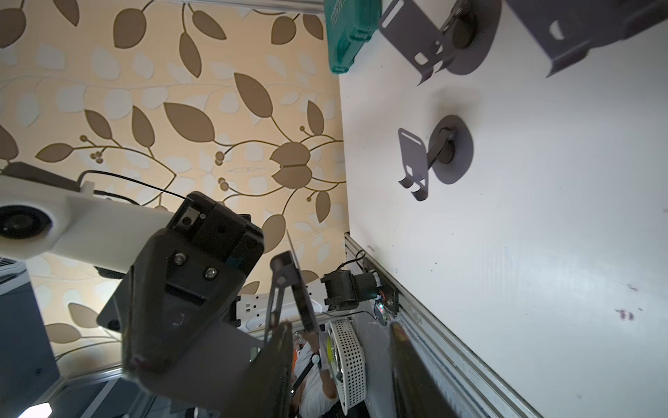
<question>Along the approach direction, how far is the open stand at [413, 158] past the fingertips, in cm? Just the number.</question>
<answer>23.9</answer>
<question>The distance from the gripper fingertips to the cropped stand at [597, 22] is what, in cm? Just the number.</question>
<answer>22.8</answer>
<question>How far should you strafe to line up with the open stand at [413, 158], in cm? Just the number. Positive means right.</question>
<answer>9.5</answer>
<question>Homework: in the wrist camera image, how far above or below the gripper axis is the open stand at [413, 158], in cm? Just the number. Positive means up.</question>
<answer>0.1</answer>
